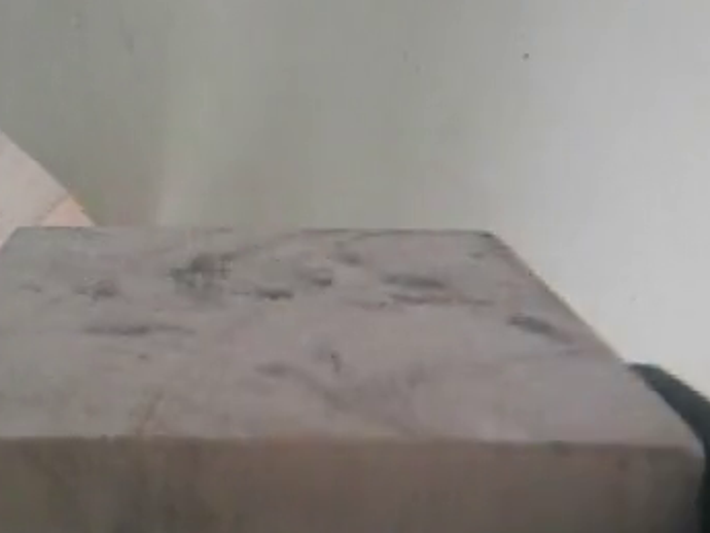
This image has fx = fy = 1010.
Q: How far off is the surface at (62, 509) from whoever took this picture?
A: 8.6 centimeters
Q: How far off is the surface at (503, 163) from whoever took this picture?
A: 25.9 centimeters
Q: How far off is the surface at (538, 200) from whoever took this picture?
A: 25.5 centimeters
Q: How far off is the surface at (585, 262) from whoever took this picture?
A: 25.0 centimeters
Q: How far off is the surface at (188, 66) from whoever took this picture?
A: 27.5 centimeters
